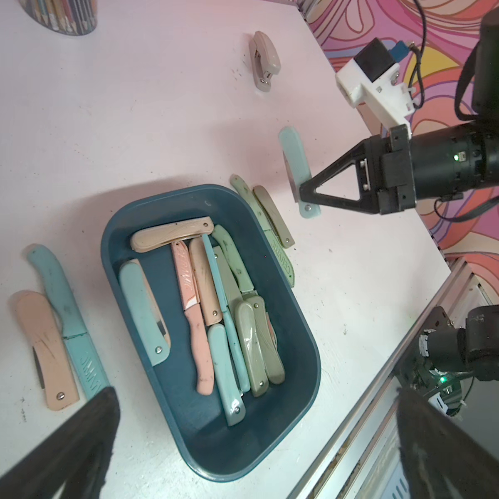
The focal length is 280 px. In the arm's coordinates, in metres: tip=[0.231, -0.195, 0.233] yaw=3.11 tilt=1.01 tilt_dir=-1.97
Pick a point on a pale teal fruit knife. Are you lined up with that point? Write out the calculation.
Pale teal fruit knife: at (293, 159)
Spot straight below the gripper: (157, 394)
Offset right in the image ≈ 0.098 m
Offset up in the image ≈ 0.208 m
Image right, in the arm's axes = (cos(yaw), sin(yaw)) = (cos(3.11), sin(3.11)) = (-1.000, 0.032)
Image up, in the arm's axes = (-sin(yaw), cos(yaw)) = (-0.032, -1.000)
Move = offset right × image right + offset up × image up = 0.098 × (-1.000, 0.032) + 0.208 × (-0.032, -1.000) = (-0.105, -0.205) m
Goal = tip + move = (0.231, -0.195) + (-0.105, -0.205) = (0.126, -0.400) m
Length of the move = √((-0.105)² + (-0.205)²) = 0.230 m
Lined up (within 0.02 m)? 0.230 ≥ 0.02, so no
